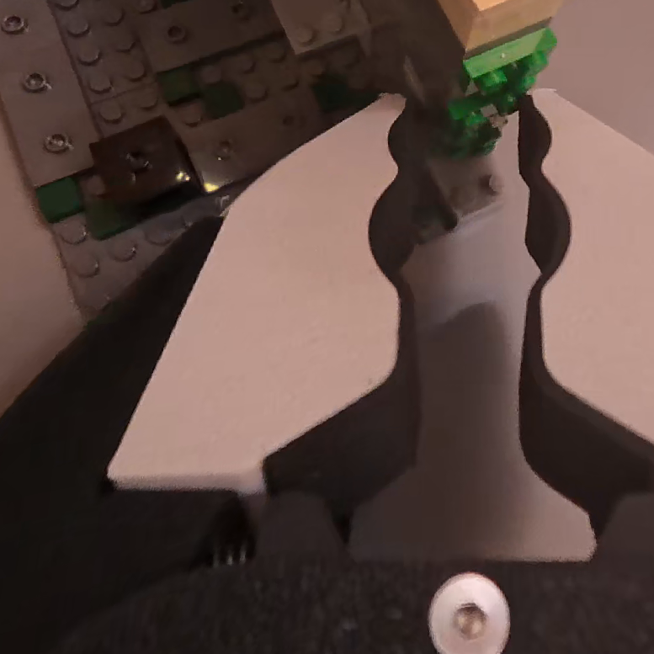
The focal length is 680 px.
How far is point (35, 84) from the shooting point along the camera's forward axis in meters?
0.167

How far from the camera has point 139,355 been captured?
83 mm

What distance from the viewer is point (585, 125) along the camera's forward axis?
0.337 feet

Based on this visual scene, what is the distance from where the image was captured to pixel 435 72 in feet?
0.377

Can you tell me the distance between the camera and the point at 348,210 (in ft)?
0.314

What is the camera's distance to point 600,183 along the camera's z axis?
92mm

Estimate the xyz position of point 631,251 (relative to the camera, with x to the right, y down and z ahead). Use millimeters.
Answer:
(40, -10, 83)

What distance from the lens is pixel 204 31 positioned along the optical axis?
0.164m

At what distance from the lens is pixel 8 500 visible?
0.244ft

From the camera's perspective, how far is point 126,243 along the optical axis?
0.550ft
